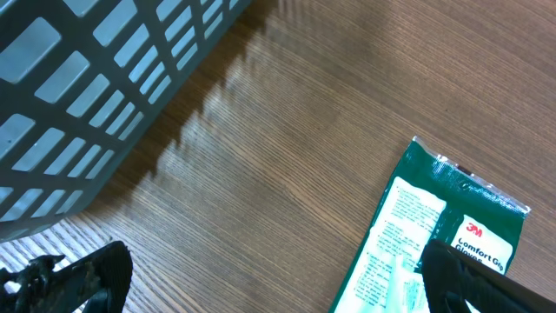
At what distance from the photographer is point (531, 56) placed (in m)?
0.323

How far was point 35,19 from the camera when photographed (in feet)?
0.349

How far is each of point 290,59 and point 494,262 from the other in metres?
0.278

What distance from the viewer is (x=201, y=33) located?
9.22 inches

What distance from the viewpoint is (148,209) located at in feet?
0.845

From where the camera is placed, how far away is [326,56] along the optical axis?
0.304 m

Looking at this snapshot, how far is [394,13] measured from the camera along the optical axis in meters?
0.323

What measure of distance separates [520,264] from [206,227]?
30.4 centimetres

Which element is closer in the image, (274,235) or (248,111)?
(274,235)

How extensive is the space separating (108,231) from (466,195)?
0.336 metres

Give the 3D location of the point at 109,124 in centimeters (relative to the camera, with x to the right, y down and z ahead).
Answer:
(-11.6, -2.2, 19.1)

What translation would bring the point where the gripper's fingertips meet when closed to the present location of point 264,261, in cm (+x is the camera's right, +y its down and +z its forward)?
(-1.3, 6.0, 16.0)

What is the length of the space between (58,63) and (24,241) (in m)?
0.206

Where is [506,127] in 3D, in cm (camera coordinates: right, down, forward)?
(24.6, -3.2, 30.1)

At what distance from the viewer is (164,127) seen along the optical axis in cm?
27.5

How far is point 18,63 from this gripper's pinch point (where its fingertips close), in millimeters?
125

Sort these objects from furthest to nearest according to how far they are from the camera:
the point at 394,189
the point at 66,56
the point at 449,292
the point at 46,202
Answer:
the point at 394,189 → the point at 46,202 → the point at 66,56 → the point at 449,292

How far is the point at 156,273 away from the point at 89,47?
191mm

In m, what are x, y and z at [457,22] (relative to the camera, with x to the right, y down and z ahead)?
(0.208, -0.158, 0.327)

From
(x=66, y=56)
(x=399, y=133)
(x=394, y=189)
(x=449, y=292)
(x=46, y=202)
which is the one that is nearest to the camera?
(x=449, y=292)

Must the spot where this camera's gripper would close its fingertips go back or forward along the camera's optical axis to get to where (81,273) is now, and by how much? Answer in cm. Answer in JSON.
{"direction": "back", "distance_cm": 2.5}

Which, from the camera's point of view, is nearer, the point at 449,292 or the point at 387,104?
the point at 449,292

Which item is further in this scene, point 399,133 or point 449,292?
point 399,133

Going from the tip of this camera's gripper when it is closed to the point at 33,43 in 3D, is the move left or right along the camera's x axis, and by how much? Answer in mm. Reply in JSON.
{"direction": "left", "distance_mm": 97}

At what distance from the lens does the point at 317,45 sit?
307 mm

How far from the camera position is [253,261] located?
0.834ft

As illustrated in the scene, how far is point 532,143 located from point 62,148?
420 mm
